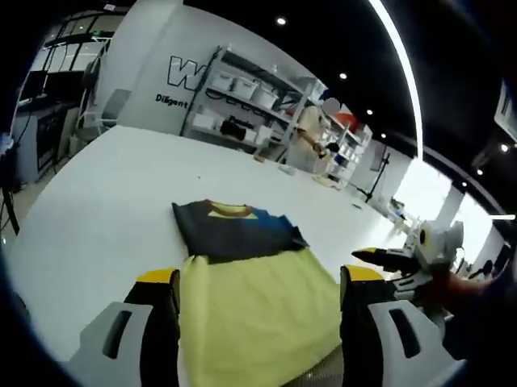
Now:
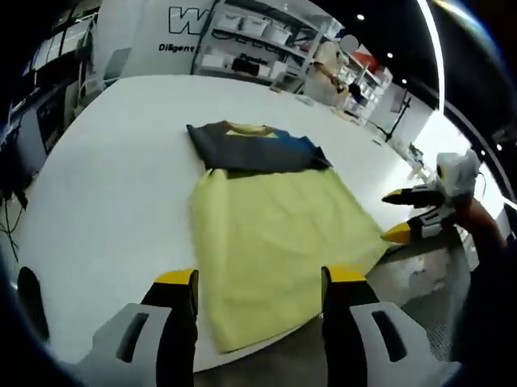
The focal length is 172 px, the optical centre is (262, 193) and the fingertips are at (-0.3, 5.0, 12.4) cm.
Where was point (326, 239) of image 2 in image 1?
[299, 319]
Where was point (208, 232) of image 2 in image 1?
[189, 315]
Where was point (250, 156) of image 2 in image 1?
[230, 242]
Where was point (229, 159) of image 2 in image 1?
[209, 245]
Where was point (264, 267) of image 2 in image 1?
[241, 344]
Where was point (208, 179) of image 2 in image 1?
[191, 266]
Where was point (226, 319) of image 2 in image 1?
[208, 382]
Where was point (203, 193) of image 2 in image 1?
[185, 281]
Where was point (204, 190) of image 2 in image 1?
[187, 278]
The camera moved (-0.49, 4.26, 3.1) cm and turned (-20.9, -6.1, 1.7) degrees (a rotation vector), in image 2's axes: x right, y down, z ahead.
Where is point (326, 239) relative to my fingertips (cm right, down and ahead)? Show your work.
In image 1: (299, 319)
Lens distortion: too large to triangulate
Depth by eye: about 24.5 cm
Right of the camera: about 10.0 cm
Down from the camera: about 7.2 cm
Offset = (right, down, depth) - fingertips = (10.0, 7.2, 24.5) - (-0.3, 5.0, 12.4) = (10.3, 2.2, 12.1) cm
Is that point where the fingertips would close? no
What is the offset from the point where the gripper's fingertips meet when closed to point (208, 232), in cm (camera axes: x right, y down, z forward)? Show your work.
In image 1: (189, 315)
Lens distortion: too large to triangulate
Depth by eye: about 18.2 cm
Right of the camera: about -6.0 cm
Down from the camera: about 4.4 cm
Offset = (right, down, depth) - fingertips = (-6.0, 4.4, 18.2) - (-0.3, 5.0, 12.4) = (-5.7, -0.6, 5.8) cm
Is that point where the fingertips would close? no
